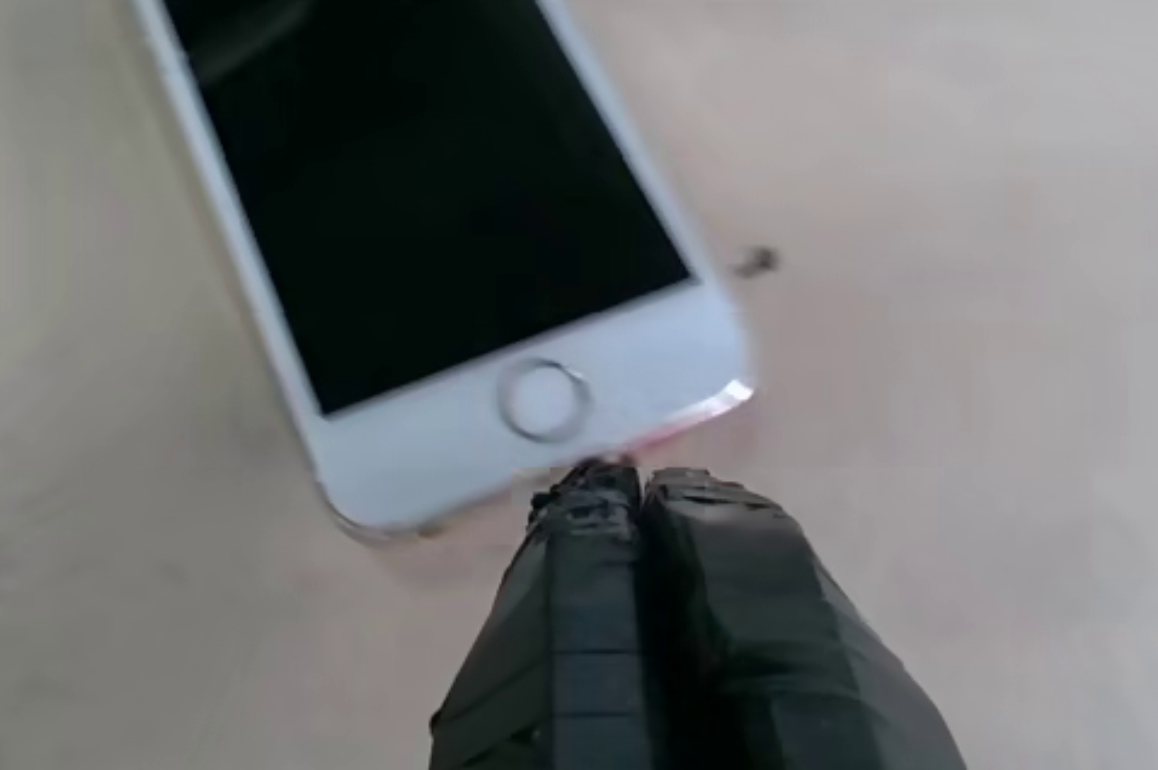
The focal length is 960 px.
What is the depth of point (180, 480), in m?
0.121
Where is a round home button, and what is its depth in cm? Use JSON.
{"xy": [546, 403], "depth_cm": 12.8}
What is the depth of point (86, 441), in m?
0.121
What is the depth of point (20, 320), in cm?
12.5
